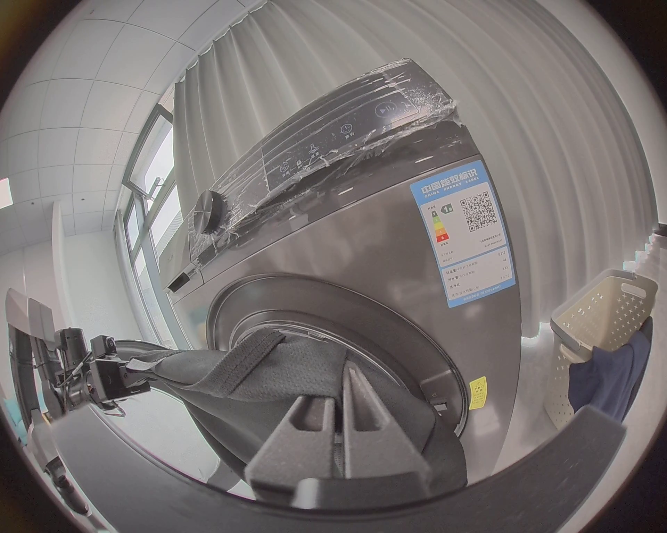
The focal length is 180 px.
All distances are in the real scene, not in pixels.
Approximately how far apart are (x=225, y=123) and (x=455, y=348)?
4.279 ft

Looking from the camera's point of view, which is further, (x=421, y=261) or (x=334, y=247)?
(x=334, y=247)

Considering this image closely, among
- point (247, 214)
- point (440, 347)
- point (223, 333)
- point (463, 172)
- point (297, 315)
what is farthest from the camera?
point (223, 333)

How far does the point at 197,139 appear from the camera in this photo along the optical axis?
83.6cm

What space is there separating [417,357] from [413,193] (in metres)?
0.16

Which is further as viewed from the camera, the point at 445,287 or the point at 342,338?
the point at 342,338

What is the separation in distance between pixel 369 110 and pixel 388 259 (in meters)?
0.13

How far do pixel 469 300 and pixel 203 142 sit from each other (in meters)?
1.40

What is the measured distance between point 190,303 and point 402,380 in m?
0.37

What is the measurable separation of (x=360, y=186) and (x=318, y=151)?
0.05 m

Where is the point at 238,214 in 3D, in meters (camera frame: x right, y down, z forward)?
(-0.107, -0.059, 0.184)

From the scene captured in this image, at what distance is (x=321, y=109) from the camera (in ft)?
0.46

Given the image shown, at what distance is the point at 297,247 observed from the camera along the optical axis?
0.575 ft

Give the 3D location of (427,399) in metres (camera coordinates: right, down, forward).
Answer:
(0.113, 0.161, 0.171)

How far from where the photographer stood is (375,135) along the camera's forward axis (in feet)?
0.40

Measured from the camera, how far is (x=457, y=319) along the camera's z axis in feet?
0.45

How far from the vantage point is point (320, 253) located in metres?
0.17

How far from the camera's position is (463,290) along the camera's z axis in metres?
0.13

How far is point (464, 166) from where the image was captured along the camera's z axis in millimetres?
112

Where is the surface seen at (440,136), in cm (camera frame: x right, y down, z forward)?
(8.5, -10.4, 11.1)

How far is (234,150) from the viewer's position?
2.484ft

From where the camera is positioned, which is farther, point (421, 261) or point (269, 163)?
point (269, 163)

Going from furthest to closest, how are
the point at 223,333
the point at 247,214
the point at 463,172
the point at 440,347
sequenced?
the point at 223,333 → the point at 247,214 → the point at 440,347 → the point at 463,172
